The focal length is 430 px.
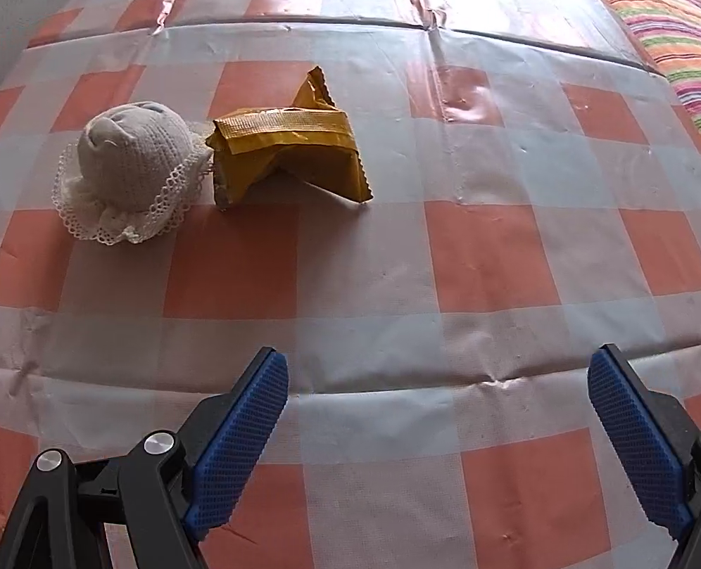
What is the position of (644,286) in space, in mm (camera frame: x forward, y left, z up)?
(181, -145, -4)

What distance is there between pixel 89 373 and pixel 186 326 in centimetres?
5.0

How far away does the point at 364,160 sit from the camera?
20.7cm

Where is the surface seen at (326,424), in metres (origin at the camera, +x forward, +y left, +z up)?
(0.152, 0.010, -0.051)

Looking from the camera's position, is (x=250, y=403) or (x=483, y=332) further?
(x=483, y=332)

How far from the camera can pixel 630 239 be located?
19.4 centimetres

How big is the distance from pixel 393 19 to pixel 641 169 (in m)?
0.20

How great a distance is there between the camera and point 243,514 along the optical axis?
136mm

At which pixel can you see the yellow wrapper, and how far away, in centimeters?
(290,148), 15.1 centimeters

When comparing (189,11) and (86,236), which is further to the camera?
(189,11)

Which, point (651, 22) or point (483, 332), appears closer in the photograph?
point (483, 332)

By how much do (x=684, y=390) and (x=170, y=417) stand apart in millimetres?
223

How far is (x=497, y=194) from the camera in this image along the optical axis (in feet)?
0.66

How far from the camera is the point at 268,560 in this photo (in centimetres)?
12.9

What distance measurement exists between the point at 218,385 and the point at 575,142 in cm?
23.1

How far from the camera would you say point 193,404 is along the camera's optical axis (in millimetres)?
152

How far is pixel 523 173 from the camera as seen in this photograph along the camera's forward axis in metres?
0.21

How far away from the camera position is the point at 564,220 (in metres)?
0.20
